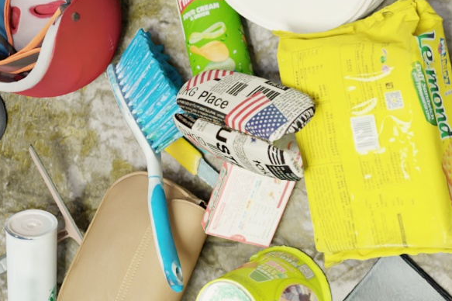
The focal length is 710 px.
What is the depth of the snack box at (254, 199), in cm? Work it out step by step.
Endpoints: (210, 196), (282, 216)
True size ~ 8.0 cm
Size in the image = sqrt((282 - 210)**2 + (216 - 196)**2) = 75 px
Depth = focal length * true size / size in the image = 710 * 8.0 / 75 = 75.7 cm
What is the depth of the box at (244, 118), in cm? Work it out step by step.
Endpoints: (173, 117), (302, 159)
True size ~ 13.3 cm
Size in the image = sqrt((302 - 173)**2 + (159 - 117)**2) = 136 px
Depth = focal length * true size / size in the image = 710 * 13.3 / 136 = 69.4 cm
